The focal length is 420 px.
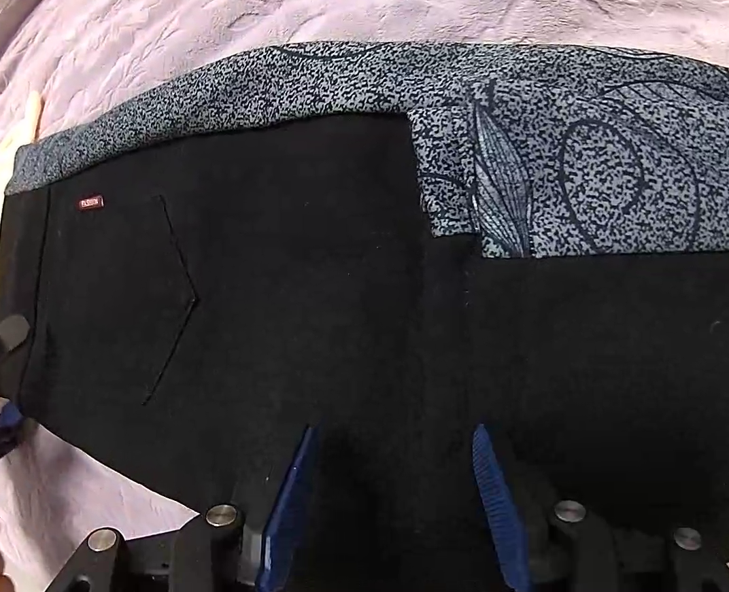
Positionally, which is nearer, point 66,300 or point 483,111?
point 483,111

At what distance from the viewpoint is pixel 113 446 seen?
0.169 metres

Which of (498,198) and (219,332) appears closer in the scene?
(498,198)

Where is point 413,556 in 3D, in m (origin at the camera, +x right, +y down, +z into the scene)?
(0.014, 0.081, 0.112)

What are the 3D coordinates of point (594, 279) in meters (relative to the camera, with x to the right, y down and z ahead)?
(0.066, -0.006, 0.108)

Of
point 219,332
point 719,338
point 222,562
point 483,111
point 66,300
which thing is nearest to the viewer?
point 222,562

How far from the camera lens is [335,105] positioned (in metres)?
0.148

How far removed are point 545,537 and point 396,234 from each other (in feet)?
0.323

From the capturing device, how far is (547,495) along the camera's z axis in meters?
0.076

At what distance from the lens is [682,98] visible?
0.097 meters

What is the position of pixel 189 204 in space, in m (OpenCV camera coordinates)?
(-0.077, -0.041, 0.169)

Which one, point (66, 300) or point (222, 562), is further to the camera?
point (66, 300)

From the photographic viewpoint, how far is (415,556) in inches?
4.42

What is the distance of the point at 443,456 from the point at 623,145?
0.110 m

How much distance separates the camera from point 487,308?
0.386 feet

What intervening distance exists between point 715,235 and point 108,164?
28.3 cm

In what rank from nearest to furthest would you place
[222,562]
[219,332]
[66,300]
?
1. [222,562]
2. [219,332]
3. [66,300]

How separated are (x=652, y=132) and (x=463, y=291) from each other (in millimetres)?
81

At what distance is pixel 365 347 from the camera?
129mm

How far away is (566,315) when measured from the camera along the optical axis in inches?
4.25

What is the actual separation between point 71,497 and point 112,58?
0.313 meters

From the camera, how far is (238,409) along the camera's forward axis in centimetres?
14.4
